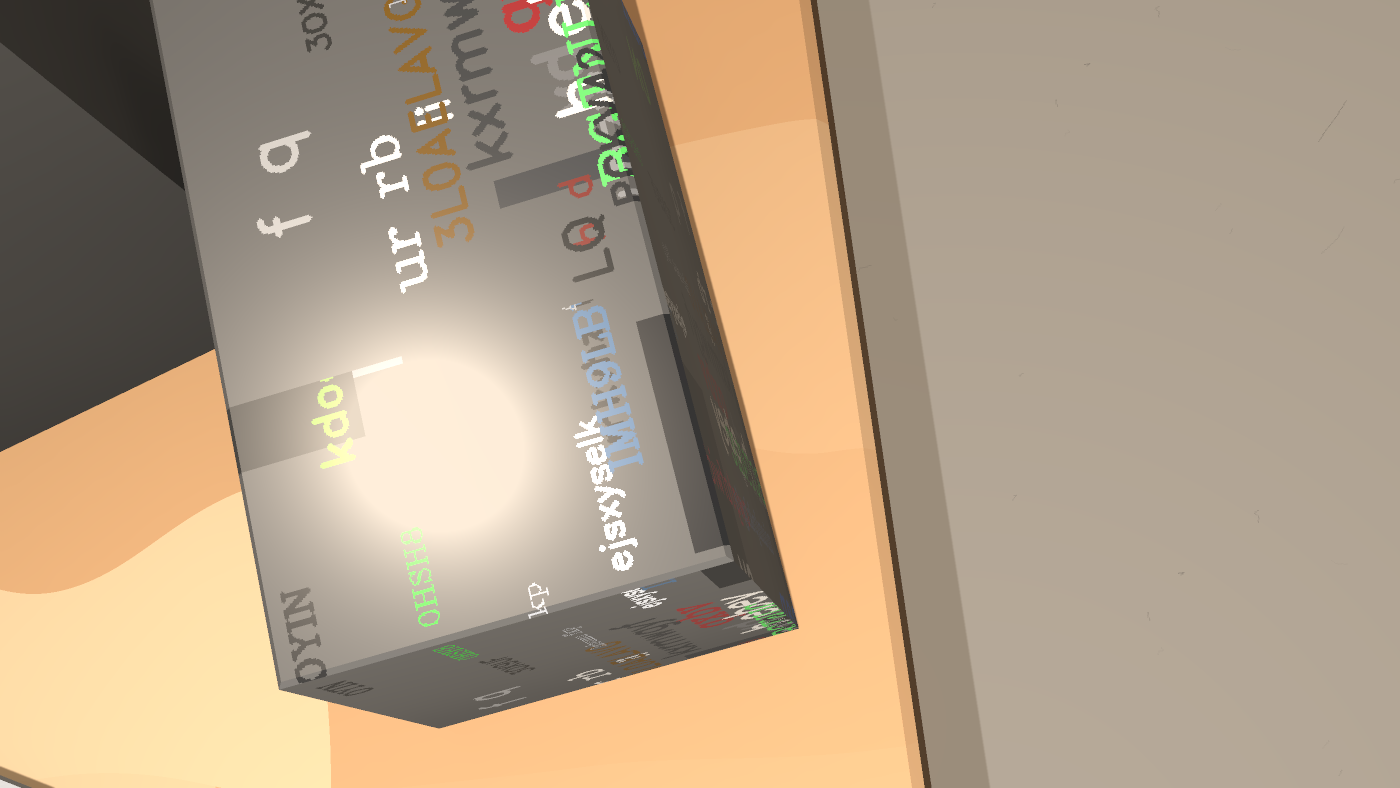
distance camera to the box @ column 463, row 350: 26.6 cm
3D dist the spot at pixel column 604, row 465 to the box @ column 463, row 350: 2.7 cm
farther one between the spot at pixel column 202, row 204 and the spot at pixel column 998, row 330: the spot at pixel column 998, row 330
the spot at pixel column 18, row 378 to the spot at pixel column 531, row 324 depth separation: 6.7 cm
